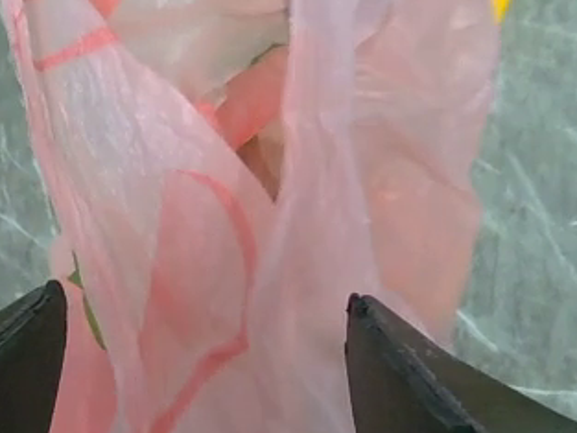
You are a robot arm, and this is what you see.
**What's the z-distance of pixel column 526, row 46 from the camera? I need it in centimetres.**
42.1 centimetres

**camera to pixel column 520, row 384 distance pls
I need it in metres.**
0.368 metres

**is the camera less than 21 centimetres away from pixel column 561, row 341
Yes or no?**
no

